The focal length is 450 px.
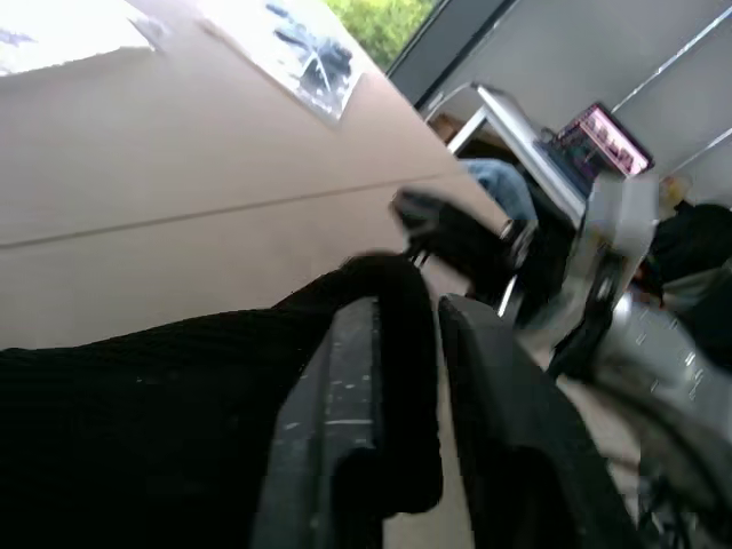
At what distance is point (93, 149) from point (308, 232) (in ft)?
0.485

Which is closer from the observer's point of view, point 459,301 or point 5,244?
point 459,301

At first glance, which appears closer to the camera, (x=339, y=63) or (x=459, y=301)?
(x=459, y=301)

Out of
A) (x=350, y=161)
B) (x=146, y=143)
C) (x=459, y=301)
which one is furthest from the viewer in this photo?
(x=350, y=161)

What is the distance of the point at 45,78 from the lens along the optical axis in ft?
0.872

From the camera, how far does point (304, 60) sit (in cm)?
53.3

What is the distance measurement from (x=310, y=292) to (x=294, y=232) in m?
0.216

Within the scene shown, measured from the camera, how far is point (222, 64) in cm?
41.4

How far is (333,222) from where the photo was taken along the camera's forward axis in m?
0.375

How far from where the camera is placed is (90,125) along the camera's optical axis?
0.878 feet

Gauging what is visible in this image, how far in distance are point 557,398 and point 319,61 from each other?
579 mm

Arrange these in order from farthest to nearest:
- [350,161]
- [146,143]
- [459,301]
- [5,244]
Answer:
[350,161]
[146,143]
[5,244]
[459,301]

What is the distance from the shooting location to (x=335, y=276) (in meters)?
0.119

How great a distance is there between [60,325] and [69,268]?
1.26 inches

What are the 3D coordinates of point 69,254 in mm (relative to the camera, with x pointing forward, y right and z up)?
(213, -142, 11)

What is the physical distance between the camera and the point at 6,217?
203 mm

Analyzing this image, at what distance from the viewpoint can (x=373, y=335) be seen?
3.17 inches

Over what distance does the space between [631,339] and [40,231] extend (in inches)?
12.67

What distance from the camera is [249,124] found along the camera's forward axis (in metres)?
0.384

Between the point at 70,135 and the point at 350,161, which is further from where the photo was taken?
the point at 350,161

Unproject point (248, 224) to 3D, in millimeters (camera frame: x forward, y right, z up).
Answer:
(306, -79, 36)

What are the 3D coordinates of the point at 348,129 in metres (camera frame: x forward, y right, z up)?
(0.503, -0.020, 0.165)

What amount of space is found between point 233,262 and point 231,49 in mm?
279
